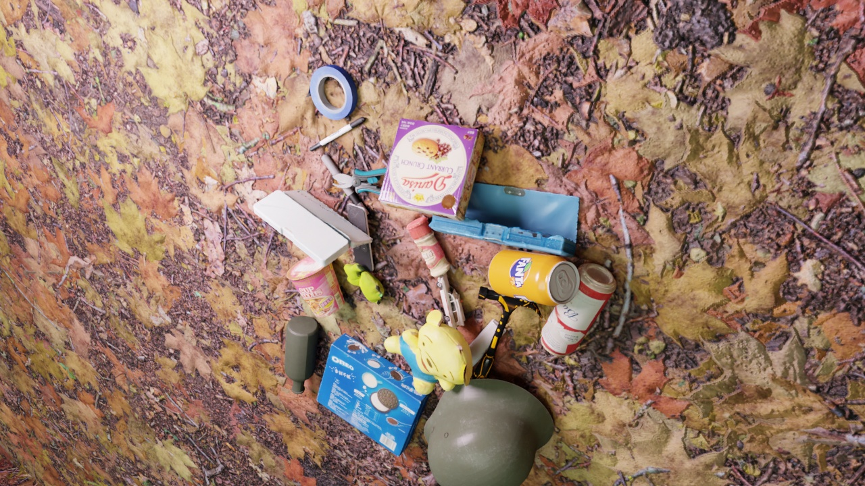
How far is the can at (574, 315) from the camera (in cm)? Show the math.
Edges: (604, 267), (551, 353)
True span parallel to the image plane ≈ 16.8 cm
Span in the image = √((604 - 551)² + (353 - 267)²) = 101 px
Focal length ≈ 620 px
Distance from the camera = focal length × true span / span in the image = 620 × 16.8 / 101 = 103.1 cm
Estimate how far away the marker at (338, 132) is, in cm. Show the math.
Edges: (310, 150), (365, 117)
True span parallel to the image plane ≈ 11.8 cm
Span in the image = √((365 - 310)² + (150 - 117)²) = 64 px
Distance from the camera = focal length × true span / span in the image = 620 × 11.8 / 64 = 114.3 cm
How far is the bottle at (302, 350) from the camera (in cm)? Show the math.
Edges: (304, 316), (295, 393)
True span parallel to the image plane ≈ 18.0 cm
Span in the image = √((304 - 295)² + (393 - 316)²) = 78 px
Distance from the camera = focal length × true span / span in the image = 620 × 18.0 / 78 = 143.1 cm
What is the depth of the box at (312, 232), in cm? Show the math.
Edges: (253, 206), (371, 240)
True span parallel to the image plane ≈ 22.9 cm
Span in the image = √((371 - 253)² + (240 - 206)²) = 123 px
Distance from the camera = focal length × true span / span in the image = 620 × 22.9 / 123 = 115.4 cm
